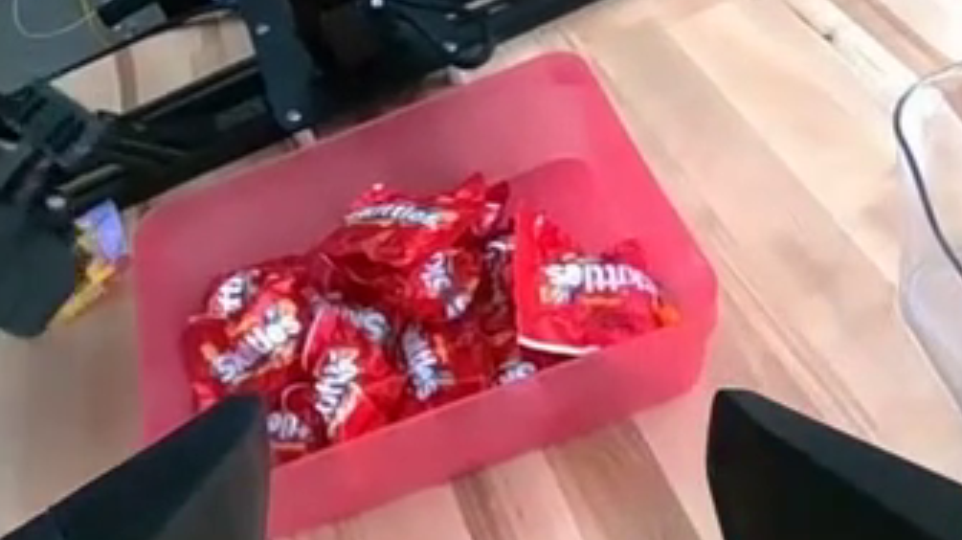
To reach the candy at [590, 297], the hand has to go right.
To be in line with the red tray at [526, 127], the fingertips should slide 5.0 cm right.
The axial distance from the jaws to the red tray is 41.0 cm.
